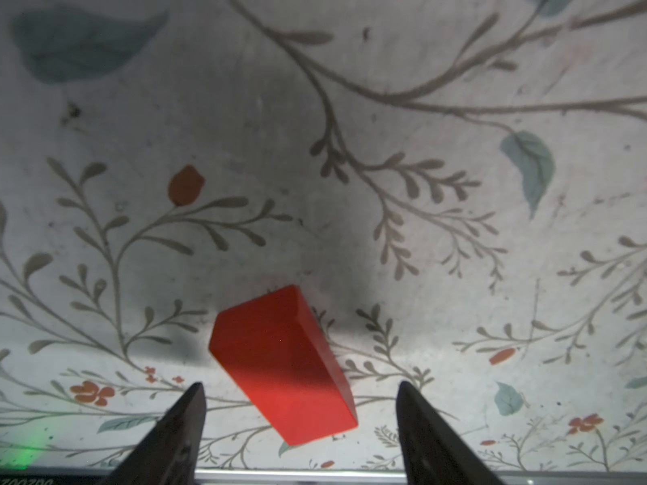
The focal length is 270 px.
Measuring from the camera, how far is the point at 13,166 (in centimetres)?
6.0

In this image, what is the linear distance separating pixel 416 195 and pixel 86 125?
3.30 inches

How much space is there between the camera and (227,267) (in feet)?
0.269

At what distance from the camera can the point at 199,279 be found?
3.26 inches

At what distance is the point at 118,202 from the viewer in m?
0.068

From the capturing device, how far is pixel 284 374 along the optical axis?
0.087 meters

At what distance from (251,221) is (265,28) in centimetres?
4.2

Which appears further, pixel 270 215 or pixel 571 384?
pixel 571 384

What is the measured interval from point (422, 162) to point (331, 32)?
0.036 metres

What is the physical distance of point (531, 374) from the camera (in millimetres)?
128

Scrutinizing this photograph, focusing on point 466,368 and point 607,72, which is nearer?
point 607,72

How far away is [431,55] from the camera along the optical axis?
62 millimetres

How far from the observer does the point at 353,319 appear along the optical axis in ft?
0.325

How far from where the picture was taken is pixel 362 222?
8.0cm

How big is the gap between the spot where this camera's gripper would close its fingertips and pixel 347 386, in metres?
0.027

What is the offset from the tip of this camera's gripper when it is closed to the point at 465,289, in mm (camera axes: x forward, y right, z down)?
(5, 57, -36)

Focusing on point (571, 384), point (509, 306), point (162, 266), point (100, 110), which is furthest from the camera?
point (571, 384)

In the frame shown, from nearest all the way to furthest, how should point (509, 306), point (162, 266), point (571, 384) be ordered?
point (162, 266)
point (509, 306)
point (571, 384)

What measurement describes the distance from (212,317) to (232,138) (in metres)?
0.057

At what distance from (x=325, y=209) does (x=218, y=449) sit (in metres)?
0.131

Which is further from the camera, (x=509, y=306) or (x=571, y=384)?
(x=571, y=384)

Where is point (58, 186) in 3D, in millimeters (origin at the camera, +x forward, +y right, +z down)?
(64, -68, -13)

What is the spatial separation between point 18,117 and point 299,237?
0.071 metres

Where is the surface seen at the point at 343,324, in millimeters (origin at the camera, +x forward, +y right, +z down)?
(100, 7, 28)

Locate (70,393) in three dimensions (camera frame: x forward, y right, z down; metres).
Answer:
(0.101, -0.102, 0.057)

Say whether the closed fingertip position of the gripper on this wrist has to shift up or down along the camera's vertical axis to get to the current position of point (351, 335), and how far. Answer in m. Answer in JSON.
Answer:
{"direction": "up", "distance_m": 0.018}

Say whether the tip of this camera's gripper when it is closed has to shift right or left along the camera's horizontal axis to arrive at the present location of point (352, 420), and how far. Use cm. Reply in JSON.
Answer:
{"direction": "right", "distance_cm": 2.0}
